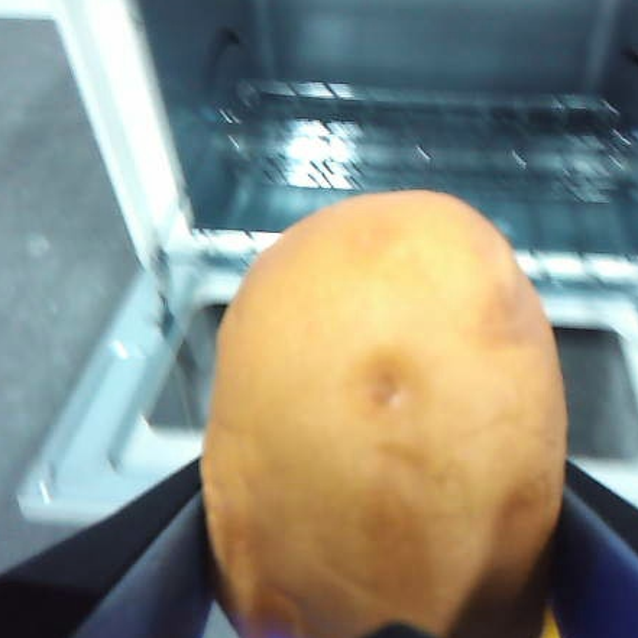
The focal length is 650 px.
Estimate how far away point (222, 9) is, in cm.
40.1
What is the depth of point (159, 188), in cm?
34.2
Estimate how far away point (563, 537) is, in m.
0.109
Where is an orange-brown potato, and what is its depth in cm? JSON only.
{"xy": [382, 466], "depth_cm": 8.1}
